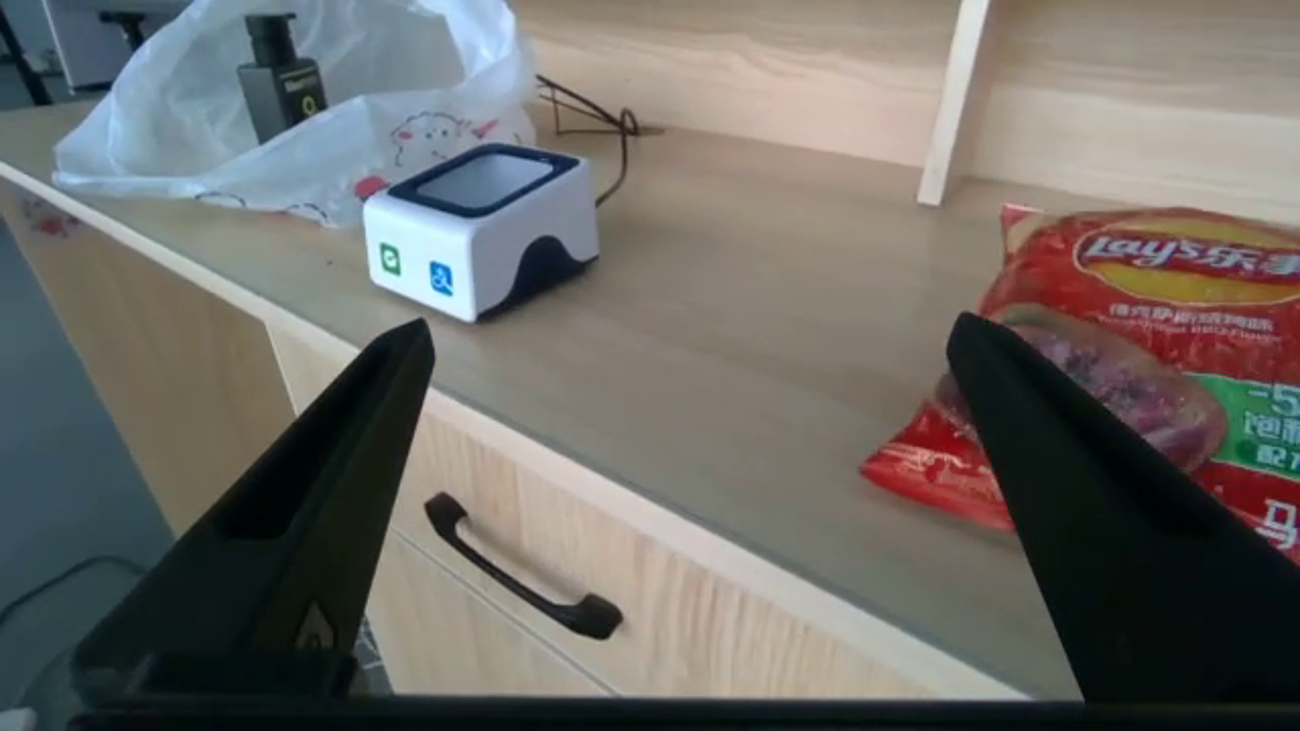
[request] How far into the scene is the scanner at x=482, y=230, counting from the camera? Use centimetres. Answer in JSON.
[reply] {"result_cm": 35.0}
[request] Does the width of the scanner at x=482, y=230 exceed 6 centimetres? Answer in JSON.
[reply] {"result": true}
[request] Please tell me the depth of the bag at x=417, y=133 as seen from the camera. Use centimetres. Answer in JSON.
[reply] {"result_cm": 49.8}
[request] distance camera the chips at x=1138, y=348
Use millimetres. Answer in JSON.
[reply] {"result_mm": 227}
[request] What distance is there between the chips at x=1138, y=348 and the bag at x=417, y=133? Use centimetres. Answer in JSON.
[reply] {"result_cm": 46.8}
